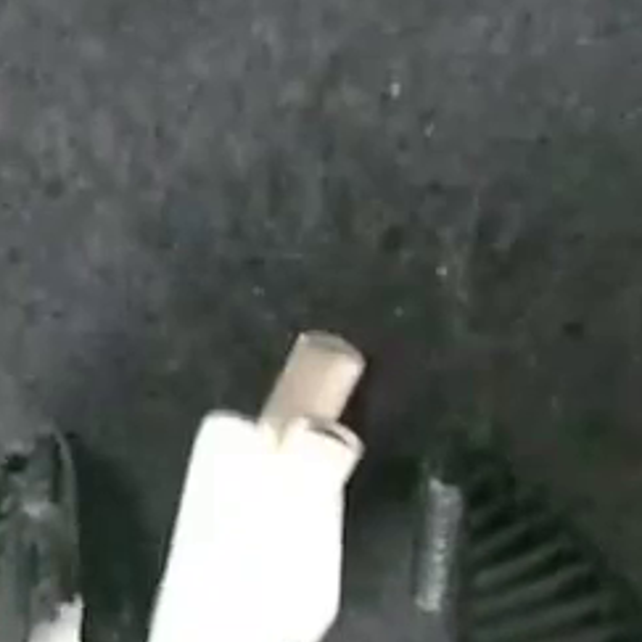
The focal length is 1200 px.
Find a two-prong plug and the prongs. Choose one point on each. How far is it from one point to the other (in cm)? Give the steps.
Two-prong plug: pixel (244, 585), depth: about 11.0 cm
Prongs: pixel (310, 387), depth: about 11.1 cm
Gap across the image: about 1.9 cm
Depth gap = 11.1 - 11.0 = 0.1 cm
Total distance = sqrt(gap across the image^2 + depth gap^2) = sqrt(1.9^2 + 0.1^2) = 1.9 cm
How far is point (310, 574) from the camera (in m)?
0.111
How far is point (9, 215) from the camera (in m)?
0.108
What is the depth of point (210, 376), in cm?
11.3
